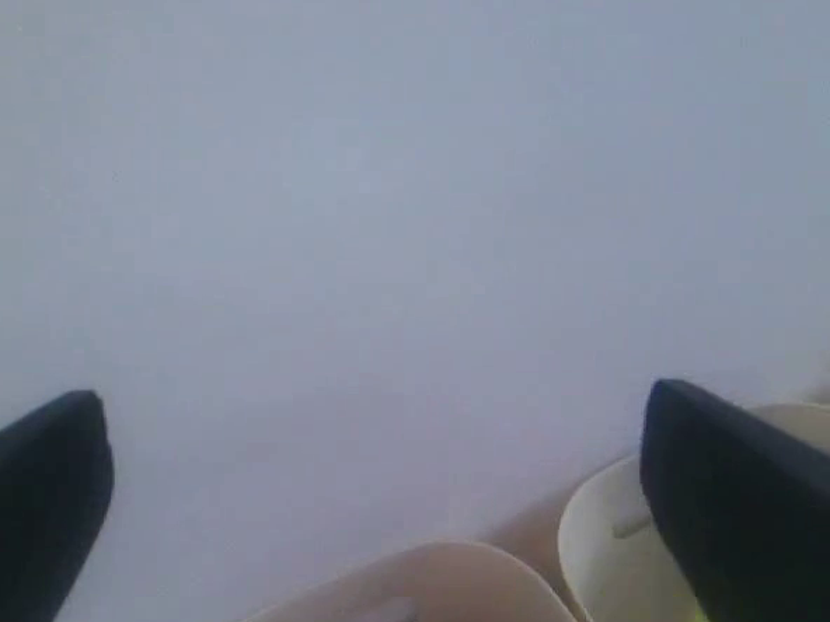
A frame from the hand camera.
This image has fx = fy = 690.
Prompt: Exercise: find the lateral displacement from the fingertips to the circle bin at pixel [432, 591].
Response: right by 0.025 meters

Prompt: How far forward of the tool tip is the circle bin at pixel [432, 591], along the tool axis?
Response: 0.163 meters

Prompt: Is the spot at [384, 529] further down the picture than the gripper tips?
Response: yes

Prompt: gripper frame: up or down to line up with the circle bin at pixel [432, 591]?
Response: down

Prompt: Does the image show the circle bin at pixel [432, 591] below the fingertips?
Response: yes

